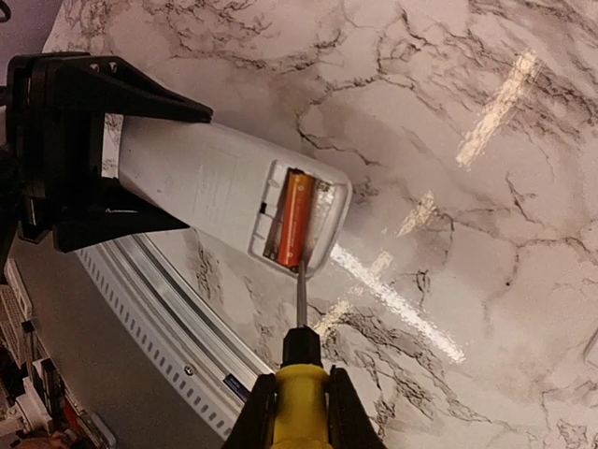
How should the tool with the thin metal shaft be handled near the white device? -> Hold it by its handle and move the metal tip gently so it doesn't scratch or puncture anything.
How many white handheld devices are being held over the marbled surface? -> There is one.
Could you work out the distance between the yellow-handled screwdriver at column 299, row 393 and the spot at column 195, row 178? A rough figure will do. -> Looks like 107 mm.
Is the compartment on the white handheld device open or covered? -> It is open, with its inside exposed.
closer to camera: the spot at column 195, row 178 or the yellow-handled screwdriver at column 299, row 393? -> The yellow-handled screwdriver at column 299, row 393 is nearer.
